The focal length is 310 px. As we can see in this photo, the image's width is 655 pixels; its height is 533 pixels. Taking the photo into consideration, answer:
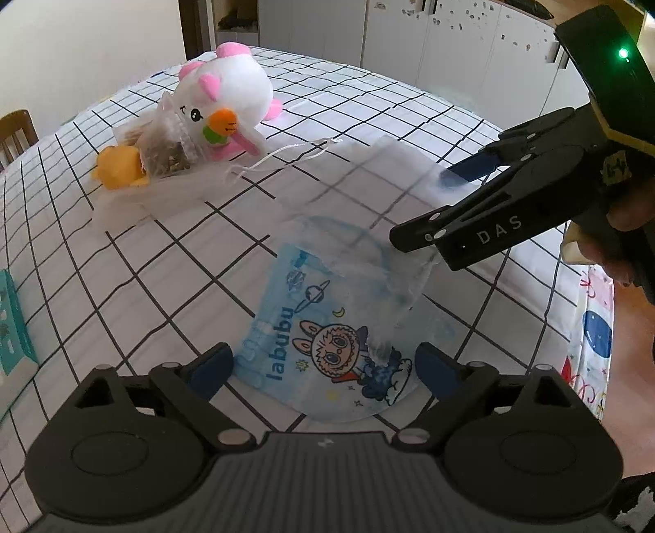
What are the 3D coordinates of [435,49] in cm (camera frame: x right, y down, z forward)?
(67.9, -136.6, 141.5)

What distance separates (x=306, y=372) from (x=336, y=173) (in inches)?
6.62

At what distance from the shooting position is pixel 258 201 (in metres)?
0.22

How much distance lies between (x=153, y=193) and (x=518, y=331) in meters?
0.28

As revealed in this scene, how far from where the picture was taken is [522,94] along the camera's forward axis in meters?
1.29

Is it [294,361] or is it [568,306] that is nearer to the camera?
[294,361]

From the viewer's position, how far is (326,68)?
41.4 centimetres

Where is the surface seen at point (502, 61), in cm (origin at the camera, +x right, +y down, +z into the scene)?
(102.0, -121.6, 121.8)

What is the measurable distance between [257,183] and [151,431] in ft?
0.70

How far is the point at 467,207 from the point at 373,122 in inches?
8.27

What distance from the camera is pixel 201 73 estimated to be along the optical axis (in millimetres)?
206

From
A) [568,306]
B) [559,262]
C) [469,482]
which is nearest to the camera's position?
[469,482]

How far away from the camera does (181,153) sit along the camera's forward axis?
0.22 metres

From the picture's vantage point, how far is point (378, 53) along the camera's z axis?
1.65 m

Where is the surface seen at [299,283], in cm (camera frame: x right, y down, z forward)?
(-1.4, 0.5, 17.3)

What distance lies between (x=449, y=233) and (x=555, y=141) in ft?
0.30

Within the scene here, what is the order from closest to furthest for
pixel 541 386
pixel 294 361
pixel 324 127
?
pixel 541 386 → pixel 294 361 → pixel 324 127

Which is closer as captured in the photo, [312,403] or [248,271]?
[312,403]

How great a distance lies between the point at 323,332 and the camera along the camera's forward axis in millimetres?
158

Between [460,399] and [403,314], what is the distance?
10.0cm

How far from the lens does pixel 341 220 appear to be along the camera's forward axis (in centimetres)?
21.5

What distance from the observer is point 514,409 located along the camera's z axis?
2.42 inches

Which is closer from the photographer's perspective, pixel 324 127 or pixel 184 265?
pixel 184 265
